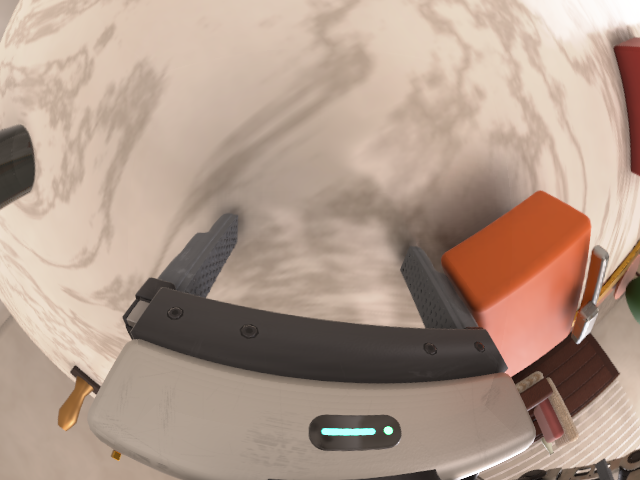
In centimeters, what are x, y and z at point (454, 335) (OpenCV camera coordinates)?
(4.4, 3.1, 6.7)

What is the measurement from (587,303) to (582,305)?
0.017 meters

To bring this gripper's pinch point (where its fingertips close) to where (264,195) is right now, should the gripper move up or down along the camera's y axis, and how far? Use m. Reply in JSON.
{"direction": "up", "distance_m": 0.030}

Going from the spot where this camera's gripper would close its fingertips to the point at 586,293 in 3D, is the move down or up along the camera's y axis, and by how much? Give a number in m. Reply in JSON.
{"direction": "down", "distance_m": 0.031}

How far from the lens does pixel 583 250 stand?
0.078 m

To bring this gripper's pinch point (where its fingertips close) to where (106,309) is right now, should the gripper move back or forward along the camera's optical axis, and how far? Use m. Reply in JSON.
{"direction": "forward", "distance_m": 0.052}

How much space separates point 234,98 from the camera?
0.117 meters

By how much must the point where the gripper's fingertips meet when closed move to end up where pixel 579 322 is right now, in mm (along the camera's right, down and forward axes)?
(155, 48, -71)

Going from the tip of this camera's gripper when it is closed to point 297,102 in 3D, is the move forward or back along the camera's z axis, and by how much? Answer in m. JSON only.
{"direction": "back", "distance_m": 0.033}

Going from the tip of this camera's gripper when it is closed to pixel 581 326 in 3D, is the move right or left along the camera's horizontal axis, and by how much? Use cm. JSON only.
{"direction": "right", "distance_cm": 15.6}

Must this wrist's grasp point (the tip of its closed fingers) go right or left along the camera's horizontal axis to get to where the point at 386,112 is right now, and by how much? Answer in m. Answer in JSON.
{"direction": "right", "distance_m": 0.035}

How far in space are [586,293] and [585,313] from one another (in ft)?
0.050

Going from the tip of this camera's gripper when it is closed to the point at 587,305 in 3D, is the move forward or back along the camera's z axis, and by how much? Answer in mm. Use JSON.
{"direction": "back", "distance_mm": 74}

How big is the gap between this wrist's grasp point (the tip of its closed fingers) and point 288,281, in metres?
0.045

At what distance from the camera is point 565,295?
93 millimetres

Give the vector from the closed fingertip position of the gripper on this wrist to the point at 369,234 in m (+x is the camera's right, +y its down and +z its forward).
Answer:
(0.030, -0.006, 0.005)

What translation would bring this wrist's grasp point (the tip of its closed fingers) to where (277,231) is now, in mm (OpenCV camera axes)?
(-30, -8, 4)

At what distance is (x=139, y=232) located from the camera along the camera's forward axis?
15.7 cm

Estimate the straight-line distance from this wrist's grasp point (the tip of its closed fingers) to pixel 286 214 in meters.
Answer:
0.030

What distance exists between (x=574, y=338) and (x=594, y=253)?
93 millimetres
